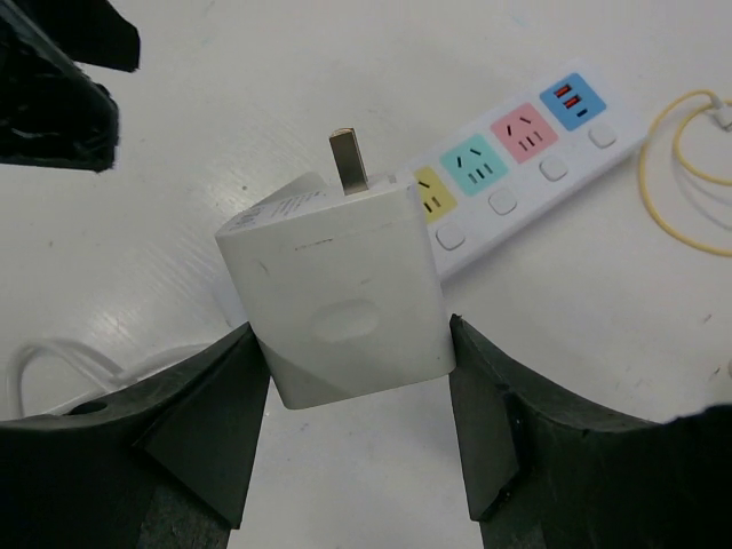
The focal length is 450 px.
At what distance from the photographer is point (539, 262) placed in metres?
0.310

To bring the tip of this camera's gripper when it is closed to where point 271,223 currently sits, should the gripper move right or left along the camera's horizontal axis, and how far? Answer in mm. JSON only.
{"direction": "left", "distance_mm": 21}

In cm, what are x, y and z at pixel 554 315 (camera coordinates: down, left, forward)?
(2.9, -12.0, 30.2)

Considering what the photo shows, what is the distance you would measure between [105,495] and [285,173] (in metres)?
0.286

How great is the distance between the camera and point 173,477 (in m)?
0.078

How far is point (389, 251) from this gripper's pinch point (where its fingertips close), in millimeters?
42

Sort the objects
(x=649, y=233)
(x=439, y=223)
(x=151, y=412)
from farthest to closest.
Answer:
(x=649, y=233)
(x=439, y=223)
(x=151, y=412)

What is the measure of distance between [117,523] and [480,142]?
0.285 metres

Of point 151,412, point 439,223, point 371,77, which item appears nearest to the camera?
point 151,412

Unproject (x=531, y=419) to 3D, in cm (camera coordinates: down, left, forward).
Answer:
(2.3, -2.5, 7.1)

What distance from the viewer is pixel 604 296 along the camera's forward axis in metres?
0.305

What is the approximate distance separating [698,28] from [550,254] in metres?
0.227

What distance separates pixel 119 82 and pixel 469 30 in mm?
276

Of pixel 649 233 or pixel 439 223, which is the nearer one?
pixel 439 223

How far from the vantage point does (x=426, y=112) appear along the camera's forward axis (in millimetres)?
337

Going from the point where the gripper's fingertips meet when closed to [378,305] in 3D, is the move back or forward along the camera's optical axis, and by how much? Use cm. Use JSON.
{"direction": "back", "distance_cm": 2.9}

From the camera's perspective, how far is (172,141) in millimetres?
334

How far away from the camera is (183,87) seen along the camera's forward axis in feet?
1.128

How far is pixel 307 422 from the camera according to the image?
0.288 meters

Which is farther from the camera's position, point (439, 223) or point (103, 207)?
point (103, 207)

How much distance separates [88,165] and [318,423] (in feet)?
0.782

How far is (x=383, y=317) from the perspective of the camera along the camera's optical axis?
12.2 centimetres

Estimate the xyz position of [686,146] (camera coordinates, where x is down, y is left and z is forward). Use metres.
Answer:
(-0.092, -0.230, 0.329)

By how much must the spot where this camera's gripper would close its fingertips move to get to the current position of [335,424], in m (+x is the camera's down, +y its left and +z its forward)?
(0.079, 0.020, 0.138)

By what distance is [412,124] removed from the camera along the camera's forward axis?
1.098ft

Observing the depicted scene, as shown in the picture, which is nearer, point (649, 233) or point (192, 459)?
point (192, 459)
